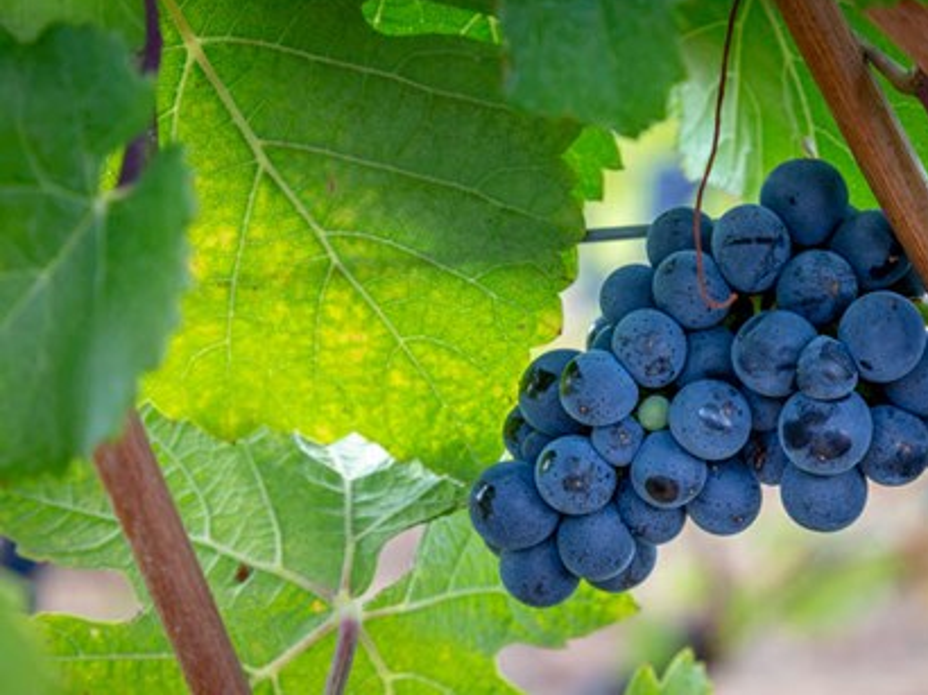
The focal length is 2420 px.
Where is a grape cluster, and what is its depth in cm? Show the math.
Position in the image: (727, 392)
Endpoints: (483, 537), (917, 279)
Span in the image = √((917 − 483)² + (537 − 279)²) = 505 px
Real span ≈ 7.8 cm
Depth = focal length × real span / span in the image = 2420 × 7.8 / 505 = 37.4 cm
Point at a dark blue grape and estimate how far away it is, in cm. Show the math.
Position in the image: (825, 433)
Endpoints: (779, 433), (870, 433)
Span in the image = 870 − 779 = 91 px
Real span ≈ 1.4 cm
Depth = focal length × real span / span in the image = 2420 × 1.4 / 91 = 37.2 cm
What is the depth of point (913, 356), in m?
0.363
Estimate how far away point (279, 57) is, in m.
0.401
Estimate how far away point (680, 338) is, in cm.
37.6
